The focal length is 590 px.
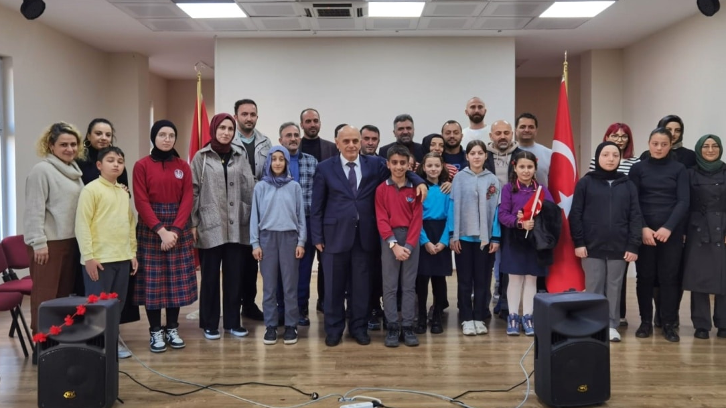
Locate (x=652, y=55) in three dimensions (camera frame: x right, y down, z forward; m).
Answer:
(3.86, -1.98, 7.83)

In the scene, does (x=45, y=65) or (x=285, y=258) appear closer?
(x=285, y=258)

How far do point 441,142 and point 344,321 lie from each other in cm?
163

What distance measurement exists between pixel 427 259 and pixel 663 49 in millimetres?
5163

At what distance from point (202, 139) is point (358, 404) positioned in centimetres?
444

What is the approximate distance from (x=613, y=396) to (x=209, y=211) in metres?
2.87

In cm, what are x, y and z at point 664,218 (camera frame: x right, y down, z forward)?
(225, 11, 438)

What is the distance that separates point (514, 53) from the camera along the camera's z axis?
7882mm

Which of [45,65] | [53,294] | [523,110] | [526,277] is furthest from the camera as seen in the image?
[523,110]

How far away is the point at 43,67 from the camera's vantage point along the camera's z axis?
23.1 ft

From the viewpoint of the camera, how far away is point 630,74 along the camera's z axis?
8.54 meters

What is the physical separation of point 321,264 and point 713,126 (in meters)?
4.72

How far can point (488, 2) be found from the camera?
6158mm

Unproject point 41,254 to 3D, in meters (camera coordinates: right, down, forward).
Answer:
(-2.01, 0.31, 3.66)

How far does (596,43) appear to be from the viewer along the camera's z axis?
8364 millimetres

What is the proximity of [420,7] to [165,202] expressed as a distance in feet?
12.2

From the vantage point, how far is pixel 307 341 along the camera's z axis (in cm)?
439

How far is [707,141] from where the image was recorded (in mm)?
4428

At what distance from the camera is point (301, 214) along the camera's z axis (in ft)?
14.2

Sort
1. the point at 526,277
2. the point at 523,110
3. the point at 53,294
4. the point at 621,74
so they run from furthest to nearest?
the point at 523,110, the point at 621,74, the point at 526,277, the point at 53,294

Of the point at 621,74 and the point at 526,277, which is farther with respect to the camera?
the point at 621,74

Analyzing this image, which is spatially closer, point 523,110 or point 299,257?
point 299,257

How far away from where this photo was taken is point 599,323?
3.02m
